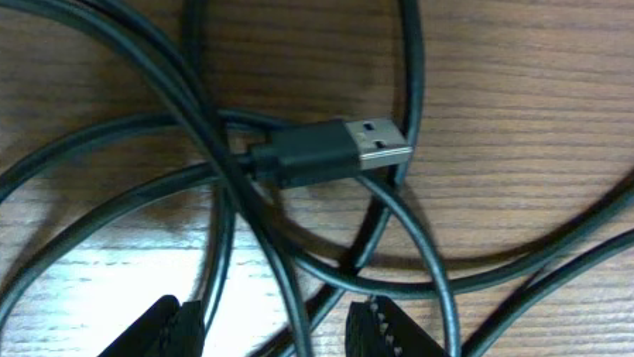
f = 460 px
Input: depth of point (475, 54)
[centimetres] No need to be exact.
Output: 12 centimetres.
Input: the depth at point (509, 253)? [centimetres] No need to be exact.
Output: 14 centimetres.
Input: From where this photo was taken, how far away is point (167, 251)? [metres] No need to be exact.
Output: 0.12 metres.
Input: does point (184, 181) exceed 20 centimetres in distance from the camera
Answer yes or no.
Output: No.
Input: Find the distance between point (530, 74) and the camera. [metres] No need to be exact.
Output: 0.13 metres.
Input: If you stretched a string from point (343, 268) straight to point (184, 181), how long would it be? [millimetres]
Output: 51 millimetres.
